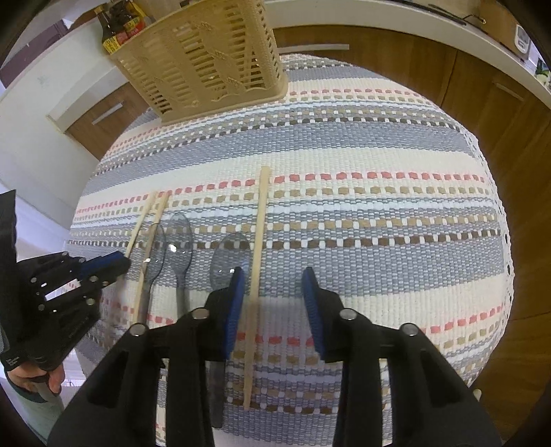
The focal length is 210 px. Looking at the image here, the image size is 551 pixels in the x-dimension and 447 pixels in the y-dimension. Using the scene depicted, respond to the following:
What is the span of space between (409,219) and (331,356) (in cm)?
12.0

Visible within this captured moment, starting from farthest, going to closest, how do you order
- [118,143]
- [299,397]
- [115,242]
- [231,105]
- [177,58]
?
1. [118,143]
2. [231,105]
3. [115,242]
4. [177,58]
5. [299,397]

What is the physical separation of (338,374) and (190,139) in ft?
0.89

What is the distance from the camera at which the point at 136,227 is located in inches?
7.66

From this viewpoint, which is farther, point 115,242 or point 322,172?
point 115,242

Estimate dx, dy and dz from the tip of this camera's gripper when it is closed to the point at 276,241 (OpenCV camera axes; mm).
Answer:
(0, -23, 26)

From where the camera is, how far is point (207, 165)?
7.87 inches

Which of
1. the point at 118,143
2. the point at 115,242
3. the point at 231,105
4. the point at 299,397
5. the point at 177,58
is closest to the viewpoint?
the point at 299,397

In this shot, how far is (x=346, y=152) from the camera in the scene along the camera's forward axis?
17.0cm

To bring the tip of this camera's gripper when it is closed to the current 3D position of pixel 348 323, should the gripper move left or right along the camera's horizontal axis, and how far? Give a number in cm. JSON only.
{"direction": "right", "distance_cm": 2.8}

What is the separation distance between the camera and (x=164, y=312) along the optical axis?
6.02 inches

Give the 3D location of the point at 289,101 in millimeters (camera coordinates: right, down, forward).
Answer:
(17, -138, 210)

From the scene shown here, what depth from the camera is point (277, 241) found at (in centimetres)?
15.5

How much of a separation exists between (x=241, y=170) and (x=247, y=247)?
2.87 inches

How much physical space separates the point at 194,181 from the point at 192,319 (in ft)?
0.50

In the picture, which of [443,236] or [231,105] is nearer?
[443,236]

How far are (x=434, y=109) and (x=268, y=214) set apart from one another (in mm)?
229

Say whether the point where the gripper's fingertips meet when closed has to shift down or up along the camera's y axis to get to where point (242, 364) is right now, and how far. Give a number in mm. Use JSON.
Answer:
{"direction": "down", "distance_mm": 65}

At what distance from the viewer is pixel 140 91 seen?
19.2cm

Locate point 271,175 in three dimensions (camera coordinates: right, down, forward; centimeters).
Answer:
(-0.2, -4.1, 17.8)

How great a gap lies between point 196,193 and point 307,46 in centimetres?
29.5

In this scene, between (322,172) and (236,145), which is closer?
(322,172)

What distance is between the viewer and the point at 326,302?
0.293ft

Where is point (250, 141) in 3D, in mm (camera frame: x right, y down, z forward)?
(-23, -82, 198)

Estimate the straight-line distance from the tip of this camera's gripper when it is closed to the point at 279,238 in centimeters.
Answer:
3.7

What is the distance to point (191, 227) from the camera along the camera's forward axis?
0.579 feet

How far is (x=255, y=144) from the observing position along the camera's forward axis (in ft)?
0.64
